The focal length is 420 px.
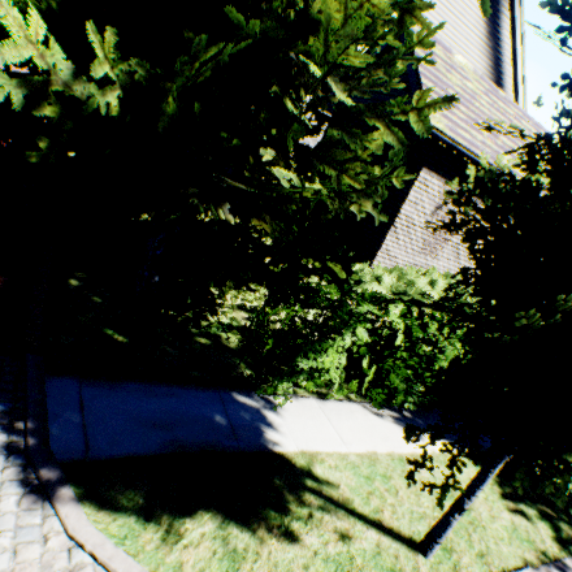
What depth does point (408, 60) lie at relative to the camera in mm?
5658

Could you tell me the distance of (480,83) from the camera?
12182mm

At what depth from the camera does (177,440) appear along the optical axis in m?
4.50

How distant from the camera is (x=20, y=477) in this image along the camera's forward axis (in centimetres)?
346

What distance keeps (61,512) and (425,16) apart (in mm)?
18793

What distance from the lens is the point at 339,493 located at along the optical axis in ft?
15.5

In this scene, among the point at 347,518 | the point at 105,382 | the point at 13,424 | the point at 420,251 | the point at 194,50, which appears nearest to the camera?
the point at 194,50

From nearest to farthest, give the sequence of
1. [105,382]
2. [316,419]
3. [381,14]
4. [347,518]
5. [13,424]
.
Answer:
[381,14] → [13,424] → [347,518] → [105,382] → [316,419]

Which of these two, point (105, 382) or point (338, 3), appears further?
point (105, 382)

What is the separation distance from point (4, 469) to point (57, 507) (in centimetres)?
60

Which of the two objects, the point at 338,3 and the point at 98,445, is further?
the point at 98,445

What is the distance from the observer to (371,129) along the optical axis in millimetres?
12019

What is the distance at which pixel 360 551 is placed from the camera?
4.07m

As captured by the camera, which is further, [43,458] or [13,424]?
[13,424]

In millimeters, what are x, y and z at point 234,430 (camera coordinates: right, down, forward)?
(-626, 1807, 5018)

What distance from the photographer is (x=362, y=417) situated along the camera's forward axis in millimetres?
6551

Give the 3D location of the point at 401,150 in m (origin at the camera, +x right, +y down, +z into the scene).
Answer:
(1.25, -1.44, 4.60)

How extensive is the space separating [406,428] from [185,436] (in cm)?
244

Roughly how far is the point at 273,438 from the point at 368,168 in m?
4.31

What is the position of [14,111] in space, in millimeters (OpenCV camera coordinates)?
(-3170, -2020, 5176)

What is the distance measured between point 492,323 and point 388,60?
3.63 m

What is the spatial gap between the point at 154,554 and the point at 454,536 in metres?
3.66

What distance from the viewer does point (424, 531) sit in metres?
4.72
